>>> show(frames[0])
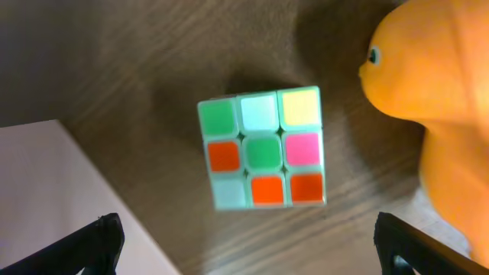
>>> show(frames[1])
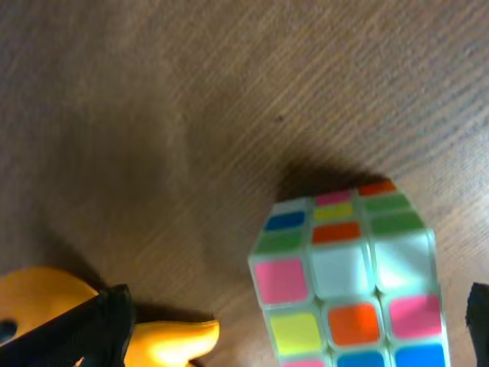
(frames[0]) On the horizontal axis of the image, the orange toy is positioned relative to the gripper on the right.
